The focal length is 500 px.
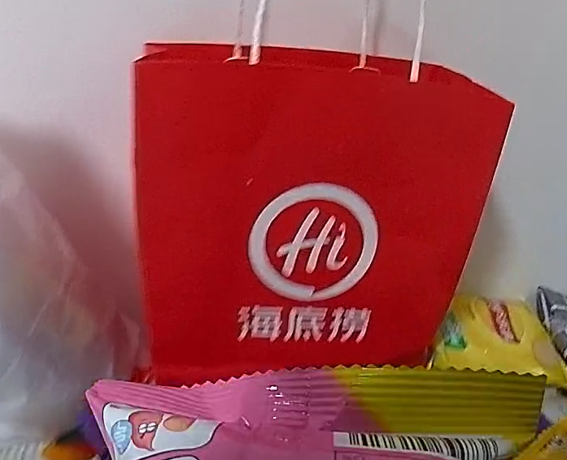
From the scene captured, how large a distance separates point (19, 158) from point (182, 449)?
0.348 metres

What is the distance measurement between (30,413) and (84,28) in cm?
27.7

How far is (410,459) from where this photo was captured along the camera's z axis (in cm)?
7.9

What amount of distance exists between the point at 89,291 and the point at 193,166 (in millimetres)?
138

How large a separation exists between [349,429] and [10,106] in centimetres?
35.6

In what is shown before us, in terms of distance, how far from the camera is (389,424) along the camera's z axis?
0.096m

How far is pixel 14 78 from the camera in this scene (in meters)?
0.326

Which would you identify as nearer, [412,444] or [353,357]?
[412,444]

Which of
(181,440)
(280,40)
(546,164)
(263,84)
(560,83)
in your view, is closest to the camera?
(181,440)

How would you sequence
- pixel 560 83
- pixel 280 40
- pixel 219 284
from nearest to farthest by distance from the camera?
pixel 219 284
pixel 280 40
pixel 560 83

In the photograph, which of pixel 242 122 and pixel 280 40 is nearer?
pixel 242 122

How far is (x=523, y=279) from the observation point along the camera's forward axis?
1.734 feet

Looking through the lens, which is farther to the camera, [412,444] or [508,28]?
[508,28]

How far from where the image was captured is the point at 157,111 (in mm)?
268

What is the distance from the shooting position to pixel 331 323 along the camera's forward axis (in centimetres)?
35.8

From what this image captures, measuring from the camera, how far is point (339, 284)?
0.342 meters

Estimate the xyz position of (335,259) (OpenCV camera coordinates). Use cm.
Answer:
(3.4, 2.0, 33.3)

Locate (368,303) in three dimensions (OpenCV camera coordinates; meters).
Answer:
(0.061, 0.052, 0.354)

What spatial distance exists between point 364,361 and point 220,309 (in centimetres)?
12.2

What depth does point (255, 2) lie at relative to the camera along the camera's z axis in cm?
34.2

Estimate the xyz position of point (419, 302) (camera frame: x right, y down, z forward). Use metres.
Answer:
(0.100, 0.051, 0.359)

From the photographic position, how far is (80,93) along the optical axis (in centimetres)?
34.7

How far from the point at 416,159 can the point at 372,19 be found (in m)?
0.136
